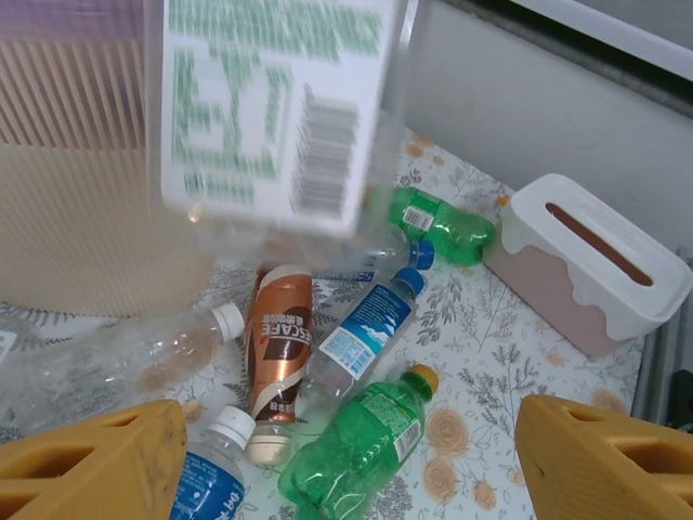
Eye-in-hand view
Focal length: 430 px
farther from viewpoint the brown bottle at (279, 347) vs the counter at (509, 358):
counter
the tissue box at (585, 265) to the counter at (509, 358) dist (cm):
11.8
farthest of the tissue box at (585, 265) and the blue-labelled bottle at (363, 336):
tissue box
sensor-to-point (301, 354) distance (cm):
34.6
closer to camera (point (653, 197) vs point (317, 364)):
point (317, 364)
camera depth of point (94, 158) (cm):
23.1
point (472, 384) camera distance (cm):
41.1
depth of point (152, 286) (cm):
34.7
